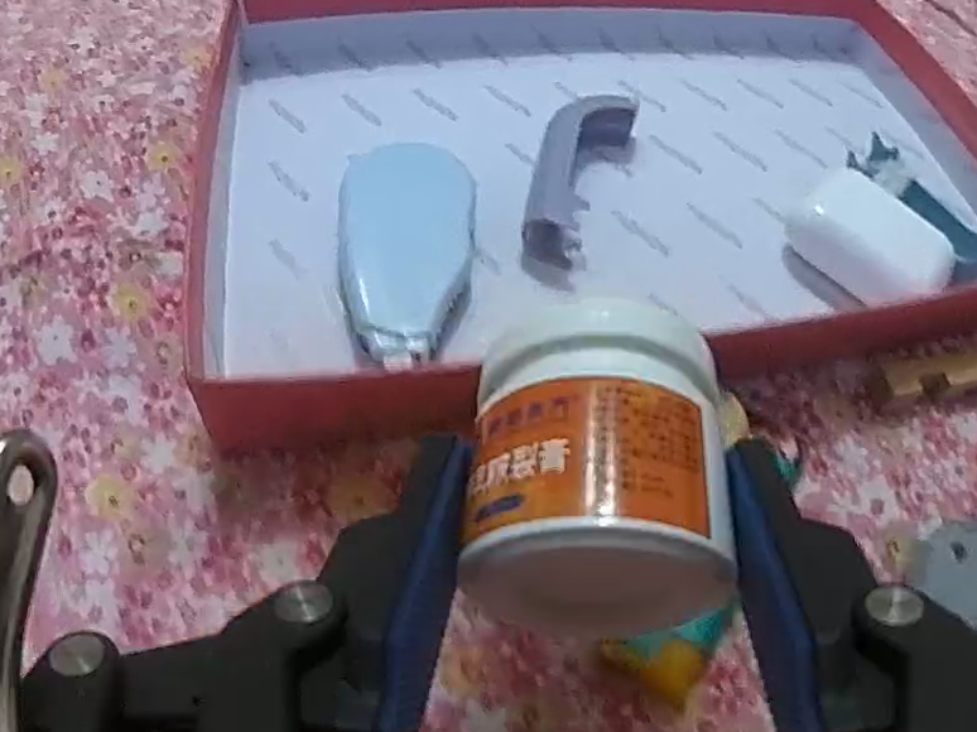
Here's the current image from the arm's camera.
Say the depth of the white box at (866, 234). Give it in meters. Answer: 0.234
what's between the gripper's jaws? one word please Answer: jar
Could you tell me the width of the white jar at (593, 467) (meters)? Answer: 0.036
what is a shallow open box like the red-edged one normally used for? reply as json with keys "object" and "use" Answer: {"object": "shallow open box", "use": "holding and storing small items"}
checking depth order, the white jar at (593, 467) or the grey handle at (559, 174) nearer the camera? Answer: white jar
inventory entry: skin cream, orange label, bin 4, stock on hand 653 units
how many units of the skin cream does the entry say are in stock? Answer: 653 units
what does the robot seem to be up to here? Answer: it seems to be moving a held item to or from a shallow open box.
